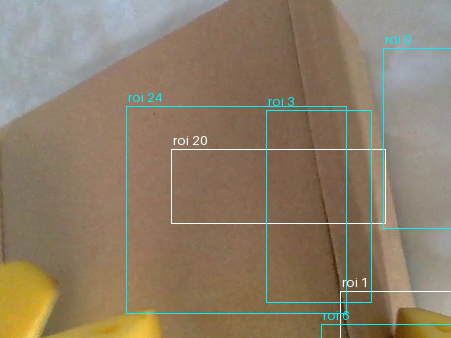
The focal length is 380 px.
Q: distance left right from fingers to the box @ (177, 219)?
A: Left: 0.028 meters.
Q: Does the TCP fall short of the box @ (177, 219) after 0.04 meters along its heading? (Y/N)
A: N.
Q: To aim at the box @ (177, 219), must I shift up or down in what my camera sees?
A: Up.
